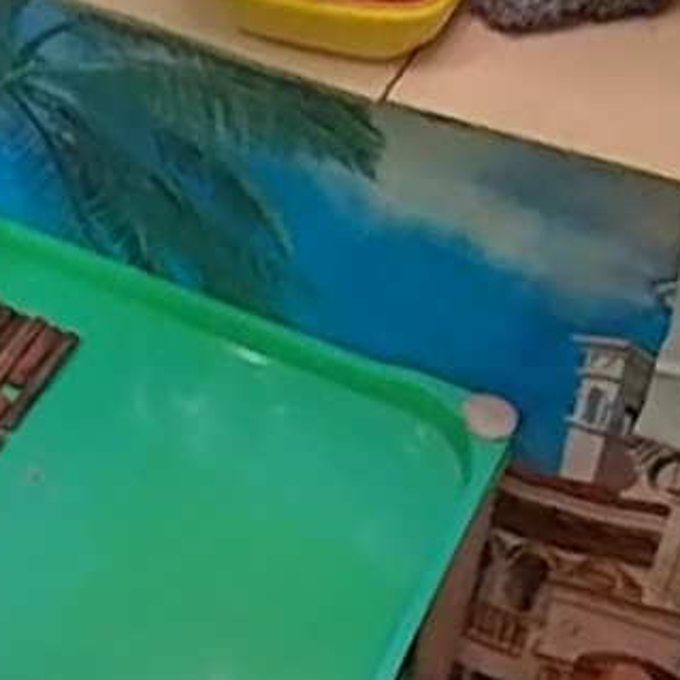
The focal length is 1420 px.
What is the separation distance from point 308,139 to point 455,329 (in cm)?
14.4

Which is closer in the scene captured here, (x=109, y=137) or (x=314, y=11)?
(x=314, y=11)

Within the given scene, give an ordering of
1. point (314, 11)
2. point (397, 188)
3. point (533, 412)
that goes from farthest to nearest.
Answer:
point (533, 412) → point (397, 188) → point (314, 11)

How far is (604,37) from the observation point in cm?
65.1

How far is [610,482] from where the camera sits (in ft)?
2.72

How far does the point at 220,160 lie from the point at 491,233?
5.98 inches

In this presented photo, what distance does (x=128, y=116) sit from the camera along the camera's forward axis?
0.77 meters

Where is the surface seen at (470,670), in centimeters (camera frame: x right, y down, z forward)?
(9.4, 23.9, 103.7)

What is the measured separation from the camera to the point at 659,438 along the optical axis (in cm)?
78.8

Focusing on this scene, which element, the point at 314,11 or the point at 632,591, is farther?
the point at 632,591

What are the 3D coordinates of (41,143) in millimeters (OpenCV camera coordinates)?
(-174, -114, 827)

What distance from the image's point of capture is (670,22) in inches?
26.40

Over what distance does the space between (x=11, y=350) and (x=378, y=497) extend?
23.6 centimetres

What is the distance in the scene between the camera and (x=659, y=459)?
31.50 inches

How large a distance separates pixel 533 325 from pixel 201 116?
20.9cm

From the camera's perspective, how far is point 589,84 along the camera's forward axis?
621 mm

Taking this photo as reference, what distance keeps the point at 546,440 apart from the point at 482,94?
0.27m

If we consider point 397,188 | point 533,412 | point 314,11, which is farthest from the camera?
point 533,412

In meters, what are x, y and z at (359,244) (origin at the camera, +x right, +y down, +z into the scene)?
(0.010, -0.051, 0.758)

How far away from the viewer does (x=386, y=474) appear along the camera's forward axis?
0.85 meters

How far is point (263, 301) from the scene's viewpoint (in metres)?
0.84

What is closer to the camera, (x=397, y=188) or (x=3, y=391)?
(x=397, y=188)

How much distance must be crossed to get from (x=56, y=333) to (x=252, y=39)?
0.27m
